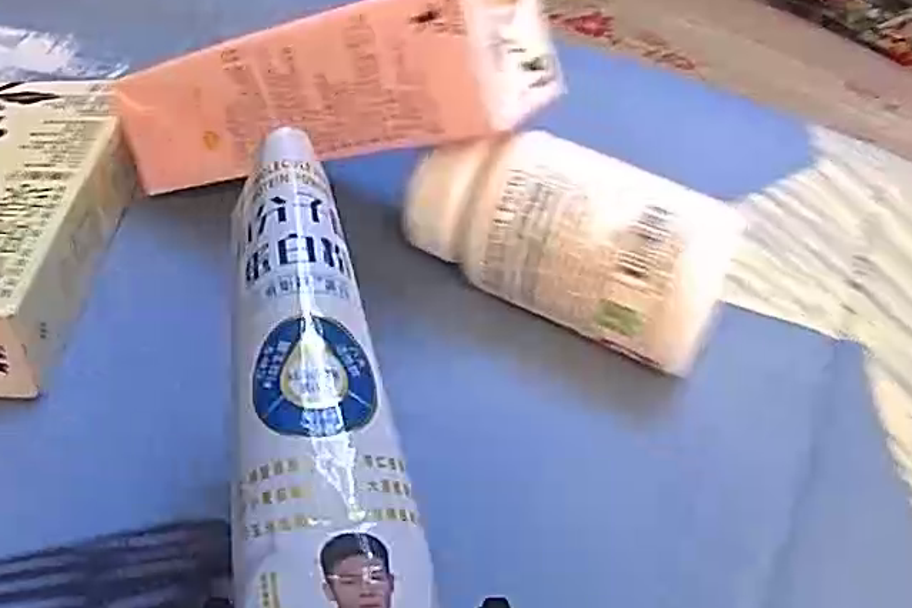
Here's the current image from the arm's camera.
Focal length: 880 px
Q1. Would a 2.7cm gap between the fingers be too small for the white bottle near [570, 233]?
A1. Yep

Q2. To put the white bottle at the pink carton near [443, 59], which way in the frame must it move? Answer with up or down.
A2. Up

